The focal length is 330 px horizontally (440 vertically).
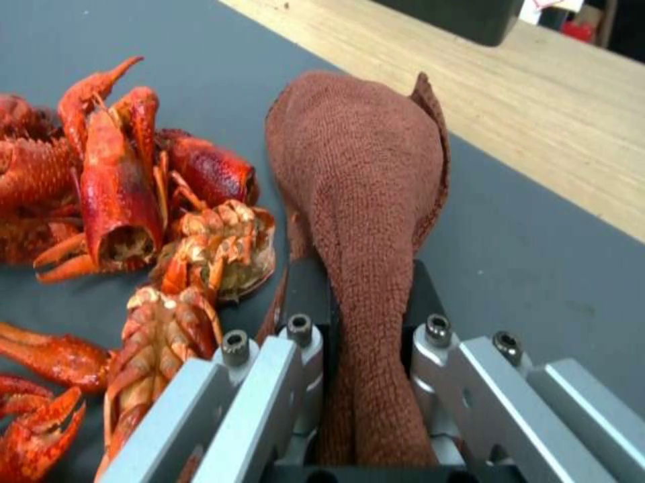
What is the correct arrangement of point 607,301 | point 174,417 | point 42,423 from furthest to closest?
1. point 607,301
2. point 42,423
3. point 174,417

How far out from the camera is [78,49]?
0.249m

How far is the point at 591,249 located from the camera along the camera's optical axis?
0.185 metres

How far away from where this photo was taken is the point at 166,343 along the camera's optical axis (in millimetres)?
101

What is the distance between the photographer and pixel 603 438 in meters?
0.061

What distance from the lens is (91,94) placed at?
143mm

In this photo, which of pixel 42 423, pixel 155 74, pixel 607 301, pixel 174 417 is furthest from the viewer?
pixel 155 74

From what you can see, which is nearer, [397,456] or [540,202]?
[397,456]

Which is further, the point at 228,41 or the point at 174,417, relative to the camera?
the point at 228,41

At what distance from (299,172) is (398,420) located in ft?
0.272

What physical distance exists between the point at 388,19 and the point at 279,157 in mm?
266

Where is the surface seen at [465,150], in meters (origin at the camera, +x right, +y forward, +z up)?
(0.098, 0.227, 0.050)

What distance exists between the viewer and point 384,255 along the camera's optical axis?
100 millimetres

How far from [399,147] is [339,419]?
76 millimetres

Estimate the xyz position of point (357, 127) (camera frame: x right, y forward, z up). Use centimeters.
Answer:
(1.2, 12.5, 3.4)

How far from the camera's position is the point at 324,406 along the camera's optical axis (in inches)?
3.69

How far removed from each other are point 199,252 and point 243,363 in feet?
0.156

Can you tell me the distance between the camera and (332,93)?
141 mm

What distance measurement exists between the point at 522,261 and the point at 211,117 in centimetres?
19.9

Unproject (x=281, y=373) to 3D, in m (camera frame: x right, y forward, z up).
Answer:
(-0.009, 0.071, -0.021)

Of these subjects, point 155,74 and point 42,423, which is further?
point 155,74

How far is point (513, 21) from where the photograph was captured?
1.205ft

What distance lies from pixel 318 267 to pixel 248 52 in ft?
0.711
